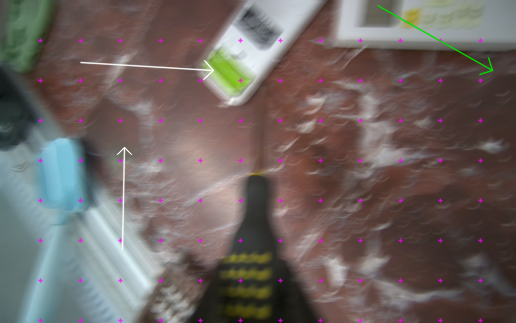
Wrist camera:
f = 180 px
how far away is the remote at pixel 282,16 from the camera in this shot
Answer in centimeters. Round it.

16 centimetres

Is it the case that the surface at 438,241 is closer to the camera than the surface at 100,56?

yes

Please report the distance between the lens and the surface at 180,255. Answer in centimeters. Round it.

21 centimetres

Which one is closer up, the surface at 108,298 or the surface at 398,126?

the surface at 398,126

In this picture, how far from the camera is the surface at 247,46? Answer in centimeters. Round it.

16 centimetres

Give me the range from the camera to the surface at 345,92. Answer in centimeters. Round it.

16 centimetres

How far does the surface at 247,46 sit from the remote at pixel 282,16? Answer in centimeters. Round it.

4 centimetres

